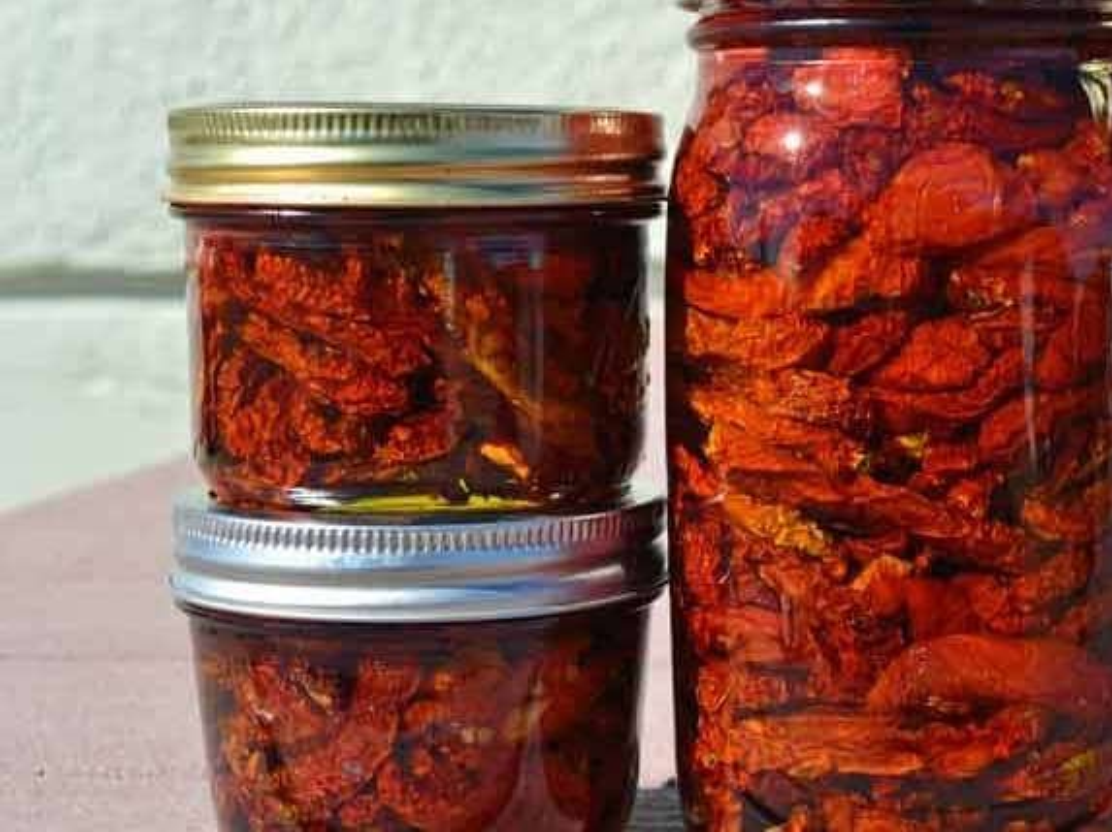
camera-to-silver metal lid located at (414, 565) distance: 69 cm
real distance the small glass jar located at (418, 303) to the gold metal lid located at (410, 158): 3 cm
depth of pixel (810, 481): 67 cm
